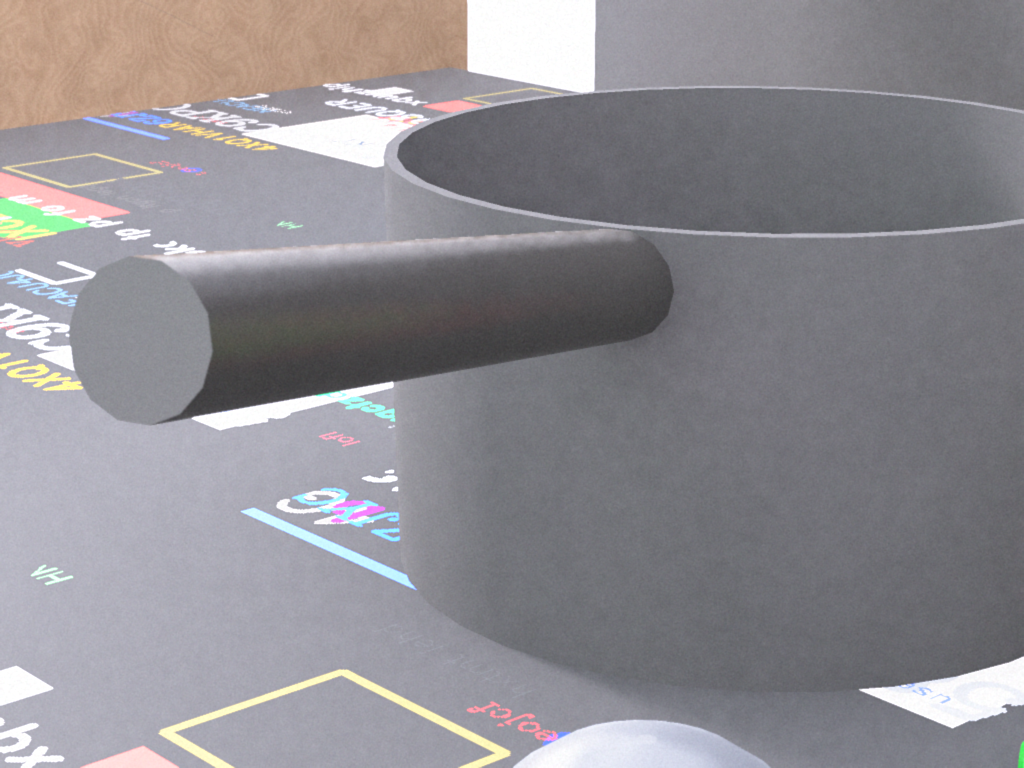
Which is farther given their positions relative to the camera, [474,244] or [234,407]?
[474,244]

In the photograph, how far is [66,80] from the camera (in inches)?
42.24

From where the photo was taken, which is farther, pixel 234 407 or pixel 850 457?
pixel 850 457

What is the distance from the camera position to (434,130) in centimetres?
55.9

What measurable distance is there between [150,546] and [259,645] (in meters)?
0.067

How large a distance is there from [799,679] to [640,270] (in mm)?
95

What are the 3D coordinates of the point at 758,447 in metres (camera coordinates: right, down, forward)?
(0.048, 0.012, 0.458)

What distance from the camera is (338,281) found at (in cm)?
33.3

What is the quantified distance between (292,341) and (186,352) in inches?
0.83

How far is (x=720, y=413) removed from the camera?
0.457 m

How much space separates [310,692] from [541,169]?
0.173 meters

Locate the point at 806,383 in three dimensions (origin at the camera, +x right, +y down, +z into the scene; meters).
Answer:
(0.057, 0.000, 0.454)

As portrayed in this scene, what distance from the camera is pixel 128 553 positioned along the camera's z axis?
1.802 feet

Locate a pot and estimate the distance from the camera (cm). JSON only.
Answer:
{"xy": [716, 398], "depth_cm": 45.7}

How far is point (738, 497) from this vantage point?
462 mm

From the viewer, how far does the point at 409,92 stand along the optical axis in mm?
1150

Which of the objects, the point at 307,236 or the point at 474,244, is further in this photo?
the point at 307,236

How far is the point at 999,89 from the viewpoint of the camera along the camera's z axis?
111.1 centimetres
